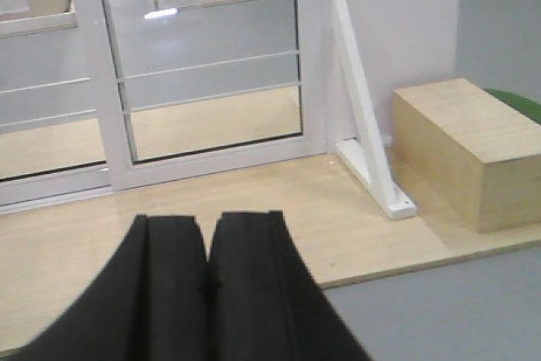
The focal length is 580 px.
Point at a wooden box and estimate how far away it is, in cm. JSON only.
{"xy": [481, 151], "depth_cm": 144.1}
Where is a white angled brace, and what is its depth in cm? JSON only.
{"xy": [365, 119], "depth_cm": 166.3}
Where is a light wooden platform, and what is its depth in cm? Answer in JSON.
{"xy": [81, 249], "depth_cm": 161.1}
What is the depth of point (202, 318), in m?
0.092
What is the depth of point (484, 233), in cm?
146.0
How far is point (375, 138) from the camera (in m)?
1.643
